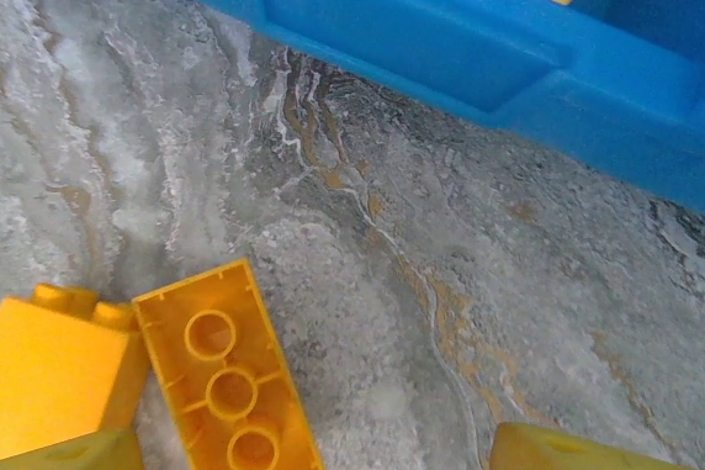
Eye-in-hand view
In this photo, is the gripper on the right or the left side of the orange-yellow brick at (62, 368)? Answer: Right.
To reach the small orange lego at (218, 362), does the orange-yellow brick at (62, 368) need to go left or right, judging by the image? Answer: Right.
With the orange-yellow brick at (62, 368) as the goal, is the required motion of the blue tray at (597, 78) to the left or to the right in the image? Answer: Left.
